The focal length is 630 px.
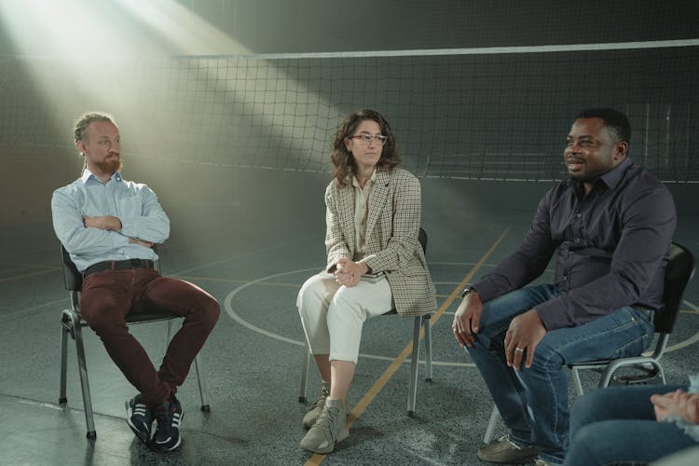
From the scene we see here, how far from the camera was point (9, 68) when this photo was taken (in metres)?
9.20

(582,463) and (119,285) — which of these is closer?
(582,463)

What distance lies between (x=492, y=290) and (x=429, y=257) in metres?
5.27

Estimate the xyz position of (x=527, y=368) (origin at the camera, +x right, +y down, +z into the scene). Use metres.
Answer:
(0.61, 0.47, 2.16)

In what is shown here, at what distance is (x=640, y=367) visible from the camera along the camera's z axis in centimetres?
238

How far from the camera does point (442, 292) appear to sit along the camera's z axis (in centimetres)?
582

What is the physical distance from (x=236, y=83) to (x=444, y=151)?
15.8 feet

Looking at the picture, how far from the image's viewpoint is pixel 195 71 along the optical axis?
11.9 meters

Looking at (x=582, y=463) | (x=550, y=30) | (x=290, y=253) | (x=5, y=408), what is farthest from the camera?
(x=550, y=30)

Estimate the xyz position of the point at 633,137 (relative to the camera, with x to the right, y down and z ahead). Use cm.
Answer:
(574, -193, 1263)

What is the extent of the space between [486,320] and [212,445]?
1282 mm

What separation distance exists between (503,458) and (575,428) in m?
0.83

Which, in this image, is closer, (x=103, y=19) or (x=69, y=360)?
(x=69, y=360)

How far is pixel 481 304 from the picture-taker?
2.51 meters

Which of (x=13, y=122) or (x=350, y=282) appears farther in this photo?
(x=13, y=122)

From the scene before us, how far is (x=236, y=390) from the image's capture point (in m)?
3.34

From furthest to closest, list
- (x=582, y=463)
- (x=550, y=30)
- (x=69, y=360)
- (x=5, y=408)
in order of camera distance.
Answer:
1. (x=550, y=30)
2. (x=69, y=360)
3. (x=5, y=408)
4. (x=582, y=463)

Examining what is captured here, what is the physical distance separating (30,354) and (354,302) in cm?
230

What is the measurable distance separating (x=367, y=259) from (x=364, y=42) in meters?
12.0

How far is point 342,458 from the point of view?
2555 millimetres

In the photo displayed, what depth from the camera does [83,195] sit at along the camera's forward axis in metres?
3.09

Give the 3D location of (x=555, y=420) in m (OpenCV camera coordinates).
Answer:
(0.72, 0.66, 2.20)

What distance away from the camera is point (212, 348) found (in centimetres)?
409
